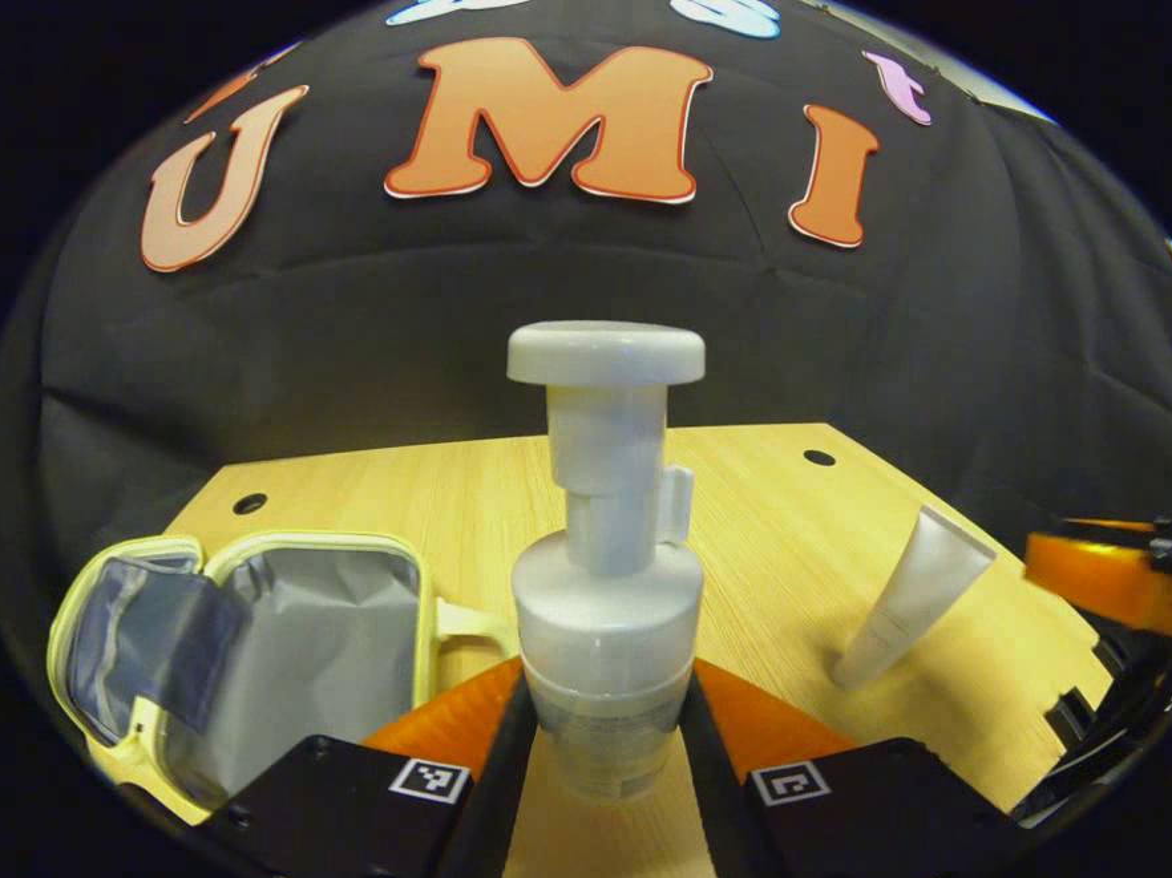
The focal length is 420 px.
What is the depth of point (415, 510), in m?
0.477
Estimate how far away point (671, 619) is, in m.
0.088
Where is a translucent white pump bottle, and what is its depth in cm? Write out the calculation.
Position in the image: (607, 579)
Opposite edges: (517, 561), (698, 561)
Apparent span = 698 - 517 = 181 px
Real span ≈ 4.4 cm
Distance = focal length · real span / apparent span = 420 · 4.4 / 181 = 10.2 cm
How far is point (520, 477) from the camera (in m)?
0.559
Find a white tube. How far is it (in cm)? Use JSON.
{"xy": [892, 632], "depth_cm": 23.0}
